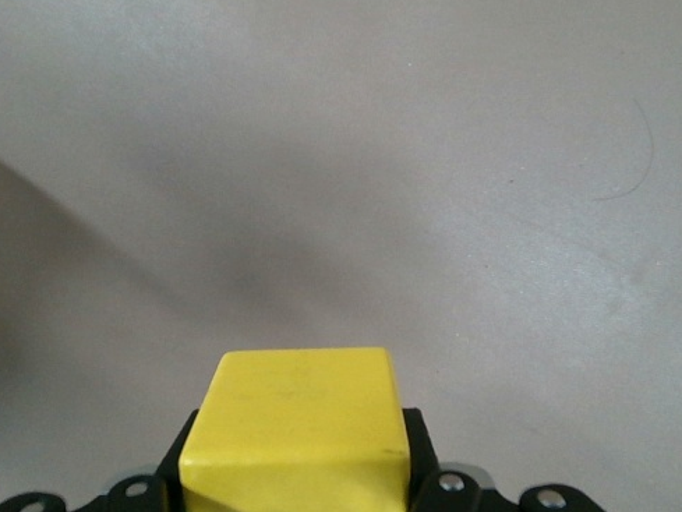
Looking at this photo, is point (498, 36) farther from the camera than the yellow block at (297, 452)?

yes

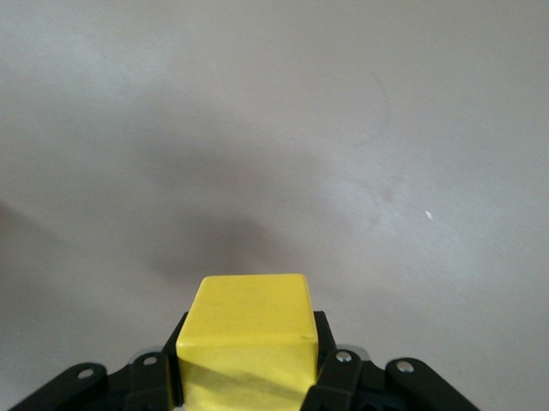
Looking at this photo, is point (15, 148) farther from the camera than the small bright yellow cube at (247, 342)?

yes

